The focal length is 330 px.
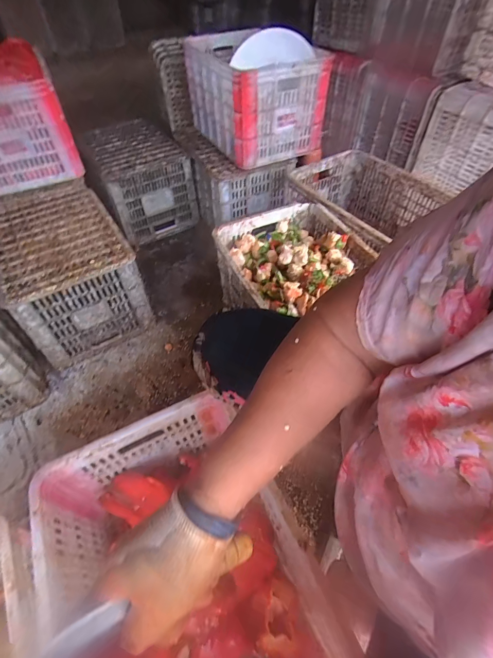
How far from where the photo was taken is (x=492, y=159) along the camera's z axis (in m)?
1.034

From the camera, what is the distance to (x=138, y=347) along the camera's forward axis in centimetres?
107.1

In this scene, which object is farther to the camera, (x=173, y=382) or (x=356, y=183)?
(x=356, y=183)

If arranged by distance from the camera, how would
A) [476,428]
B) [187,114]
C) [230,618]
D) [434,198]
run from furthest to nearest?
[187,114], [434,198], [230,618], [476,428]

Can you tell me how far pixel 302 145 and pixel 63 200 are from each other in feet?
2.796

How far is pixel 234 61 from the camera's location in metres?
1.164

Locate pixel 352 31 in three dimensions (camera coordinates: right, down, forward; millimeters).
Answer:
(405, -1133, 1275)

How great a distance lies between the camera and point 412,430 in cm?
23.1

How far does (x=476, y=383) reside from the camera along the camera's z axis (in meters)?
0.181

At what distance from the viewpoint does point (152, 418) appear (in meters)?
0.620

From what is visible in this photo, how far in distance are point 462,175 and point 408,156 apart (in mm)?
209

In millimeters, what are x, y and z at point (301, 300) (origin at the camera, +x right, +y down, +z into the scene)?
(131, -66, 790)

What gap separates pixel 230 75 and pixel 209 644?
139.8 centimetres

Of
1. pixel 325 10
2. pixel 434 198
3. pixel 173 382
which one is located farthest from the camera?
pixel 325 10

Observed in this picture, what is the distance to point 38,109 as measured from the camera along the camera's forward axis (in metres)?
1.007

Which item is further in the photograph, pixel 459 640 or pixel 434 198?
pixel 434 198

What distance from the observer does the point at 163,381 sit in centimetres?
99.3

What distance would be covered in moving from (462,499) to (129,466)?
0.633 m

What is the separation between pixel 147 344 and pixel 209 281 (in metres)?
0.328

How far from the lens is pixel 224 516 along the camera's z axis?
25.6 cm

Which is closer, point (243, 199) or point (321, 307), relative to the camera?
point (321, 307)

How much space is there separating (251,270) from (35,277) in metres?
0.569

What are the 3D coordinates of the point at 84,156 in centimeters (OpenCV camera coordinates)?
(-62.5, -66.7, 129.1)
